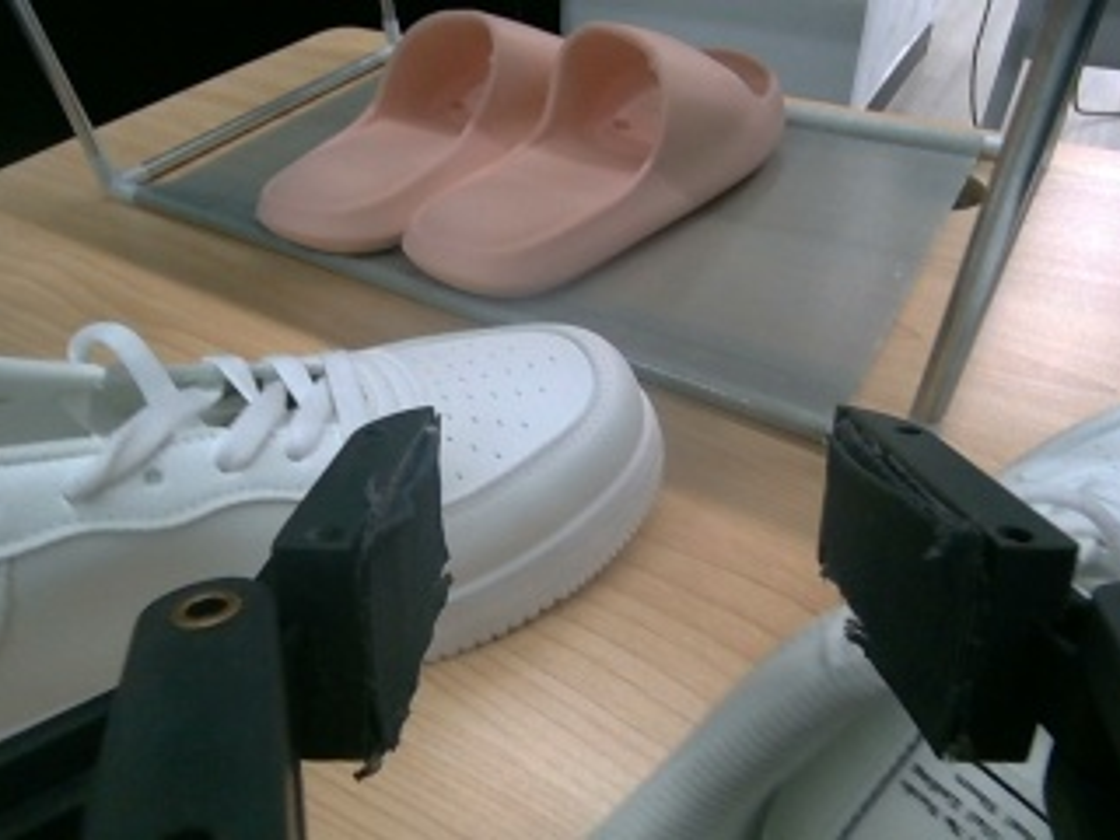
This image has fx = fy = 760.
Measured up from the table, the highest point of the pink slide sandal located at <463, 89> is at 2.9 inches.
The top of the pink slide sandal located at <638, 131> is 2.9 inches above the table.
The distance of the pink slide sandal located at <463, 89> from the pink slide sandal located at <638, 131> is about 4.3 inches.
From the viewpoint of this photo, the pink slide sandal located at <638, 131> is 16.4 inches away.
